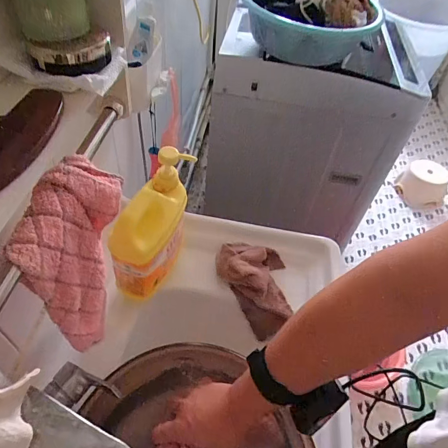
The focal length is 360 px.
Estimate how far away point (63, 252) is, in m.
0.374
